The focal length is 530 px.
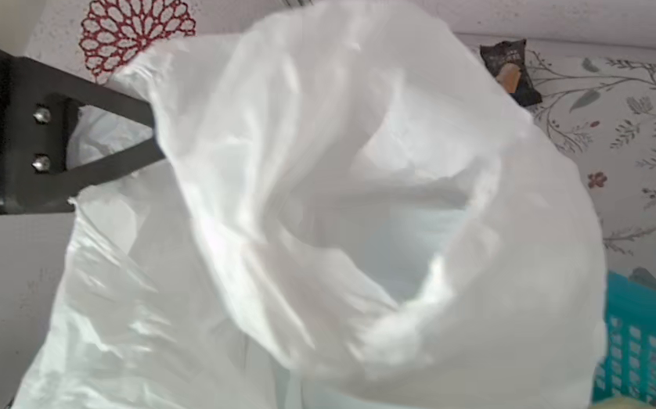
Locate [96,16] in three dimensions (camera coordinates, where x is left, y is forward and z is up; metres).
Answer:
(0.311, 0.689, 0.239)

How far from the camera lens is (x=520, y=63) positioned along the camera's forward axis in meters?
0.545

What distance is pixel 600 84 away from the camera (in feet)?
1.709

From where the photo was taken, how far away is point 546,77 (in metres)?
0.561

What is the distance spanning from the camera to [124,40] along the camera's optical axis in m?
0.723

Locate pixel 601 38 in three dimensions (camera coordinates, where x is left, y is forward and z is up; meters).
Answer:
(-0.308, 0.572, 0.176)

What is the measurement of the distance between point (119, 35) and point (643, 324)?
687 mm

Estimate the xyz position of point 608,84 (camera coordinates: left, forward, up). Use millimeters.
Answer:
(-282, 515, 114)

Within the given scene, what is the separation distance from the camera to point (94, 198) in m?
0.243

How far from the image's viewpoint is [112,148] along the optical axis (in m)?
0.255

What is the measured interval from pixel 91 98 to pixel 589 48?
518mm

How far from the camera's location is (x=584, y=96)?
522mm

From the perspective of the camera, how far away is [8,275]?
71.1 cm

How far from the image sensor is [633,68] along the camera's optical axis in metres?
0.512
